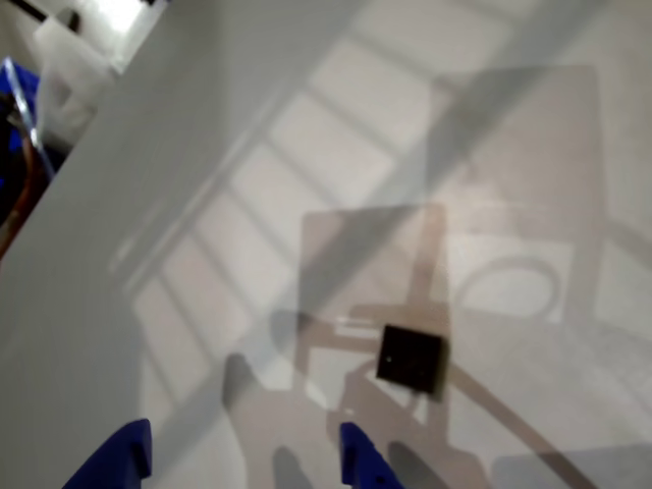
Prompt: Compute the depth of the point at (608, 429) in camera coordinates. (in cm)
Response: Its depth is about 8.5 cm.

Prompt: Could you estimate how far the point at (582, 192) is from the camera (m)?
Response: Approximately 0.094 m.

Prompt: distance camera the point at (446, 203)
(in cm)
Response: Close to 11.1 cm.

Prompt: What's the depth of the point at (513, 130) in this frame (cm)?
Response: It's 10.4 cm away.

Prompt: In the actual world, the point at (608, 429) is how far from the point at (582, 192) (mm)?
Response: About 60 mm apart.

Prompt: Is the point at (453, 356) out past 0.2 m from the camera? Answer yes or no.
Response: no

